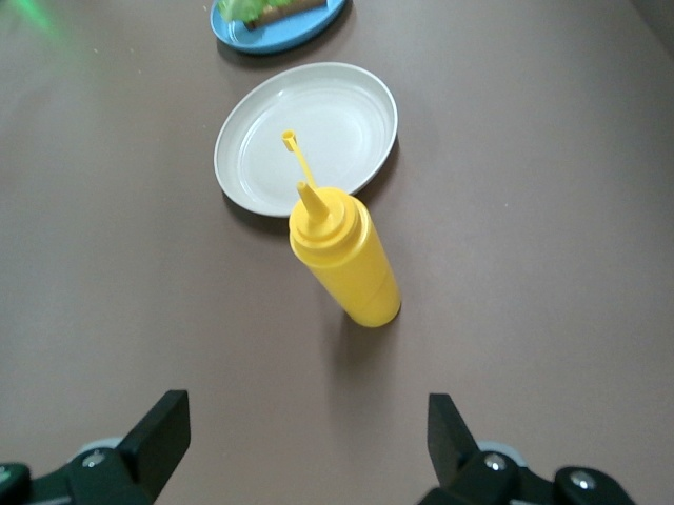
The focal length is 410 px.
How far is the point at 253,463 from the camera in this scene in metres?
0.318

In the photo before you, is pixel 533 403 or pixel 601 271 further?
pixel 601 271

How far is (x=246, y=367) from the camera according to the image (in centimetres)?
35.3

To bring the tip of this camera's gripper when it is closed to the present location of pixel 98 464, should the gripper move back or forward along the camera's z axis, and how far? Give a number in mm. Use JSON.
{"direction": "back", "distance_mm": 61}

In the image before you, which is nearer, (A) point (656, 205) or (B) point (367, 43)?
(A) point (656, 205)

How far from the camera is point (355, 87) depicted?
0.444m

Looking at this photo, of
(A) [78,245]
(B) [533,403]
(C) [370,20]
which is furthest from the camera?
(C) [370,20]

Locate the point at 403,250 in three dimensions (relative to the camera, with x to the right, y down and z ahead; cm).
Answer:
(5.7, -0.3, 36.3)

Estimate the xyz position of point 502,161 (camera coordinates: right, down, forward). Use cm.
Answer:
(15.2, -8.6, 37.7)

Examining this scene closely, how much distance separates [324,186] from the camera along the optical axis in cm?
40.4

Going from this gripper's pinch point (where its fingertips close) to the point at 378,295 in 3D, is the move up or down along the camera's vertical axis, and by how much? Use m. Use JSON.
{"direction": "up", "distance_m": 0.031}

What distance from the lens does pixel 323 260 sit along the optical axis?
220mm

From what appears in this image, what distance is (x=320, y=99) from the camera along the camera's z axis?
45.7cm

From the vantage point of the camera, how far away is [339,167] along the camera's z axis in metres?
0.410

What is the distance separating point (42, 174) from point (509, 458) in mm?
649

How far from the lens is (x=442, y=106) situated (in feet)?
1.386

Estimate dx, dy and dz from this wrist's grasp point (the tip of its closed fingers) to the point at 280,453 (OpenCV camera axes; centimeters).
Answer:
(-3.5, 9.6, 15.2)

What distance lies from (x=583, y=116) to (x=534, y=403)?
0.267 meters

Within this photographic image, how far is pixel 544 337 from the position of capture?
30.3cm

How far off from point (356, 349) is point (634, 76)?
0.364 meters

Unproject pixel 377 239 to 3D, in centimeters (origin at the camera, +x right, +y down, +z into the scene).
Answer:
(2.3, -0.9, 24.9)

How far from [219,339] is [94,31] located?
0.623m

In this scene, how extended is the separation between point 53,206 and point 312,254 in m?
0.461

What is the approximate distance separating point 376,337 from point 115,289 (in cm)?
28.6

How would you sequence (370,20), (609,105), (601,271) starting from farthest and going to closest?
(370,20)
(609,105)
(601,271)

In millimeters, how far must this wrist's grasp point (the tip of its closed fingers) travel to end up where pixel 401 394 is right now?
166

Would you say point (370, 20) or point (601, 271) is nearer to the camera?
point (601, 271)
